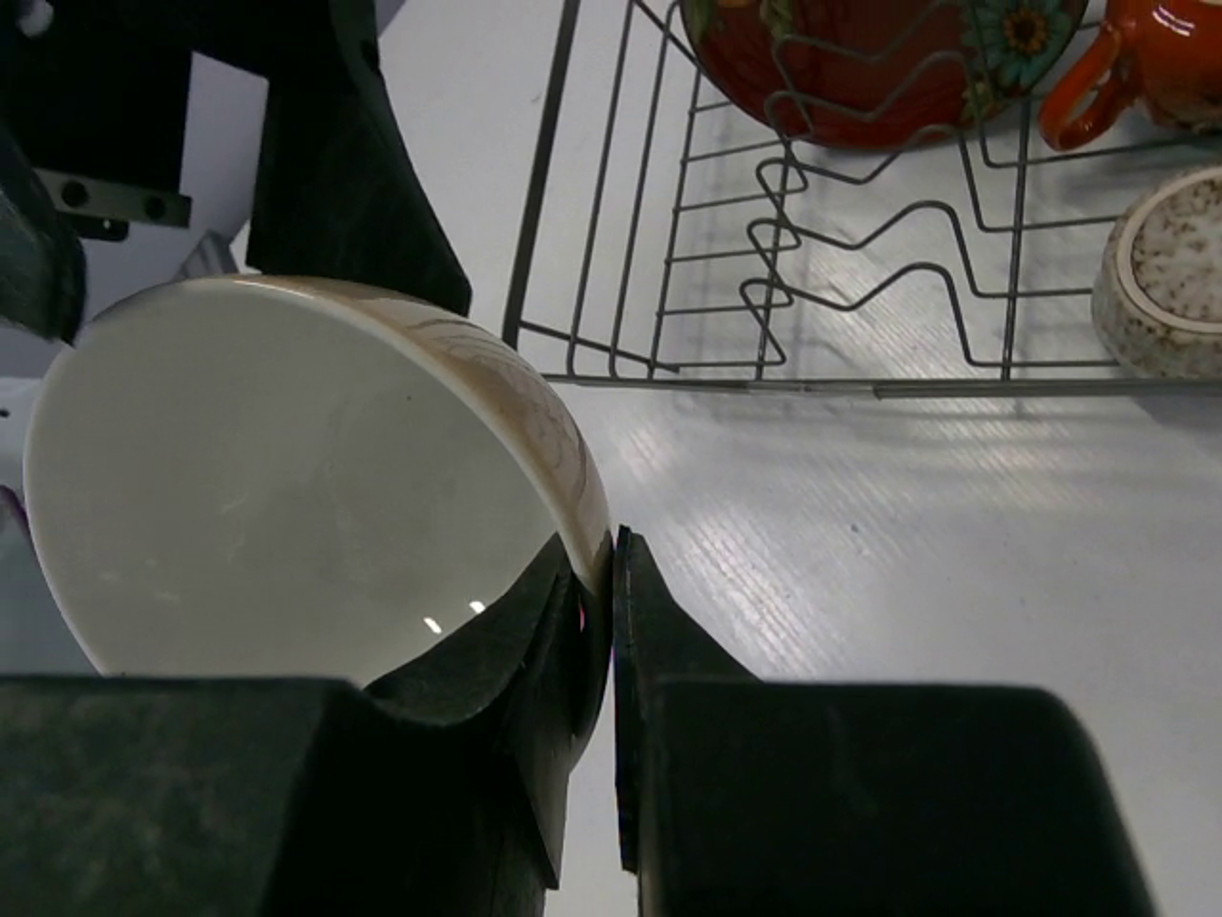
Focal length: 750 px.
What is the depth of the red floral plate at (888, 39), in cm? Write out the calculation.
Physical span ~ 14.6 cm
Edges: (707, 74), (1043, 74)
Span in the image = 1043 - 707 = 336 px
Distance from the camera = focal length * physical span / span in the image = 750 * 14.6 / 336 = 32.6 cm
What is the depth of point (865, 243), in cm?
37.0
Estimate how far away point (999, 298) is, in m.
0.332
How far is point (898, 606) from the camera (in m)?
0.331
